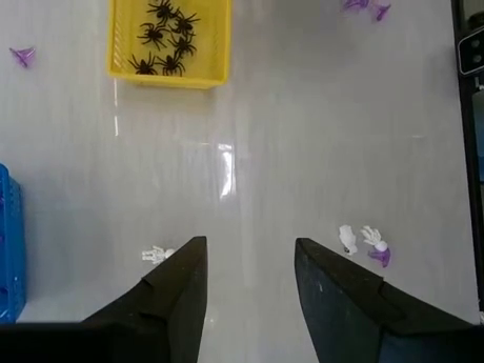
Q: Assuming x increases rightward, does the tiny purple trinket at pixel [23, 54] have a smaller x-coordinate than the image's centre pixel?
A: yes
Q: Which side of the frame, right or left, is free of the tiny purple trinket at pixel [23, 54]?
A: right
